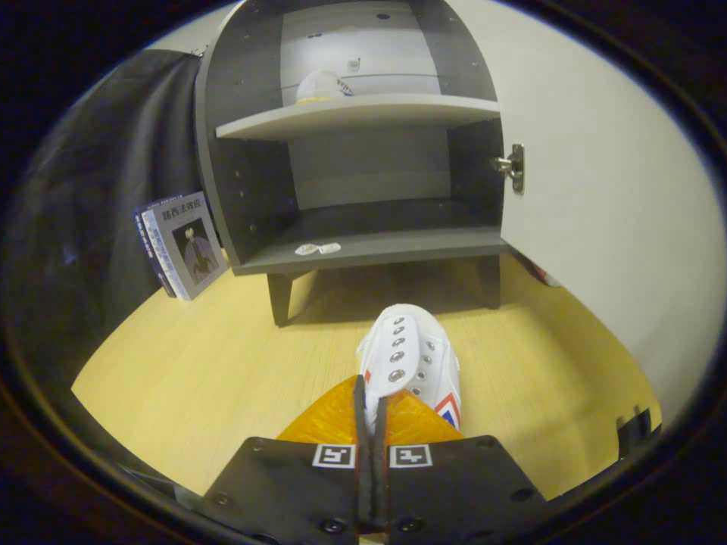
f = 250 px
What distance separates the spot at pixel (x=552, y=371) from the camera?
21.1 cm
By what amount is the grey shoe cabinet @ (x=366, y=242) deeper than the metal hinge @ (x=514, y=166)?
9.7 cm
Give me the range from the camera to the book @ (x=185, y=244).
47.6 cm
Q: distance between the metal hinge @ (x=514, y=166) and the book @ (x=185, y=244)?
64.5 cm
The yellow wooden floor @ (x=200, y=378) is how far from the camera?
27.1 cm
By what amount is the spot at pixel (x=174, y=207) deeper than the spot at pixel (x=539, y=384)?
22.2 cm
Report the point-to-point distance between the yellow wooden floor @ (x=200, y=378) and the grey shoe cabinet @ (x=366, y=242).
32.7 cm
